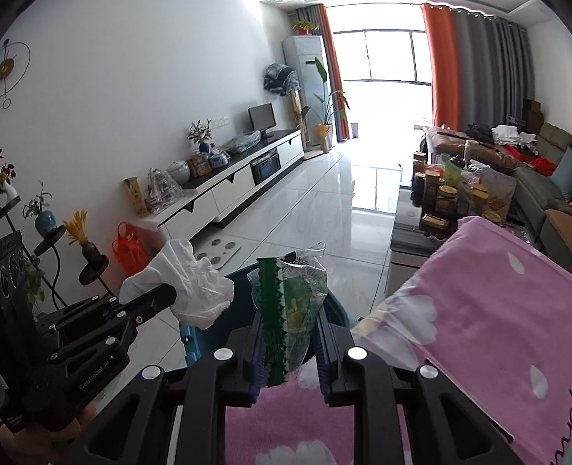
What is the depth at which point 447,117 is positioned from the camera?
99.53 inches

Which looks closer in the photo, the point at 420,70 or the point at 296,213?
the point at 296,213

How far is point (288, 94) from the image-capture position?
2.758 metres

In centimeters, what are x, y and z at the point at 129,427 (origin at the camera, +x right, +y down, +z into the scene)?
(-4.6, 5.5, 3.9)

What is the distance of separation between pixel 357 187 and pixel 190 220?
1501mm

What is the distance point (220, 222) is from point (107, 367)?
5.892 ft

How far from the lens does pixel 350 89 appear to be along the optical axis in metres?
3.594

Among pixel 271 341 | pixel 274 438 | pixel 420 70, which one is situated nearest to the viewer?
pixel 271 341

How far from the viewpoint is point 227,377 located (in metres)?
0.064

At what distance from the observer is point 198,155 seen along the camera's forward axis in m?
1.764

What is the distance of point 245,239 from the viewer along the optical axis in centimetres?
169.1

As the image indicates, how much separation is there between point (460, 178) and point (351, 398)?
43.72 inches

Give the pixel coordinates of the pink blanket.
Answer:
[500,293]

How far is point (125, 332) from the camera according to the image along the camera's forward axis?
119 mm

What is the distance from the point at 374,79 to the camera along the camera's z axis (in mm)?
3420

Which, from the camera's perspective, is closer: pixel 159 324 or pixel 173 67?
pixel 159 324

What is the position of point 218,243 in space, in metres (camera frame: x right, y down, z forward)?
(-0.494, 0.076, 1.707)

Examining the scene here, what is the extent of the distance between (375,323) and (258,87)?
2.981m

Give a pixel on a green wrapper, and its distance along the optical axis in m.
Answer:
(286, 293), 0.104 m
